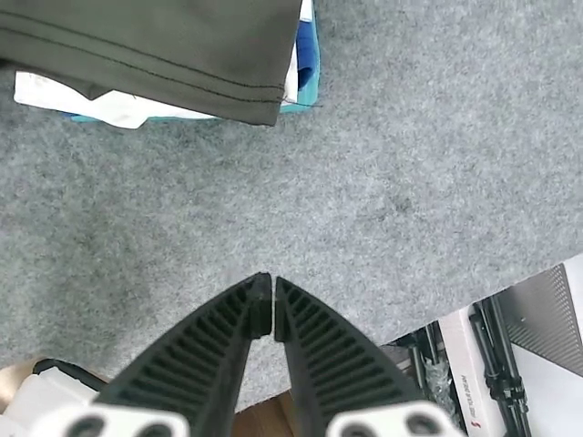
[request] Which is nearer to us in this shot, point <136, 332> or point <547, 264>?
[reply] Point <136, 332>
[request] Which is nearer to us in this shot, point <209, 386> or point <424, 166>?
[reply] Point <209, 386>
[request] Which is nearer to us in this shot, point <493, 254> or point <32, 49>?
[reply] Point <32, 49>
